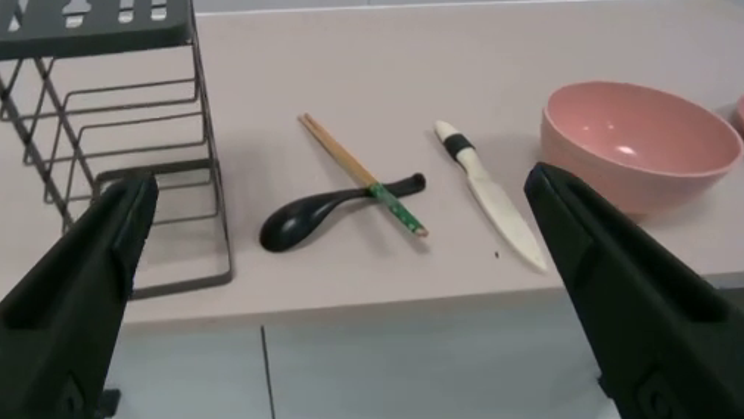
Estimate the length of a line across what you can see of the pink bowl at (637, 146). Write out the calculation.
Actual span: about 13.9 cm
Opposite edges: (548, 102), (711, 184)
Span in pixels = sqrt((711 - 548)^2 + (184 - 102)^2) = 182 px
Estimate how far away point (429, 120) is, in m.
0.529
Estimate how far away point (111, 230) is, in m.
0.103
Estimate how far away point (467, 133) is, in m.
0.508
